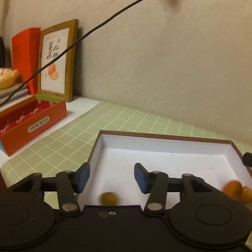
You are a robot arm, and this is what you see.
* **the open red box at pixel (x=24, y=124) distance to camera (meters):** 0.285
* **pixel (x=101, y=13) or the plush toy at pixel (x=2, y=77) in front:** pixel (x=101, y=13)
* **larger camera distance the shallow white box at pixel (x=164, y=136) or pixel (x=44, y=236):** shallow white box at pixel (x=164, y=136)
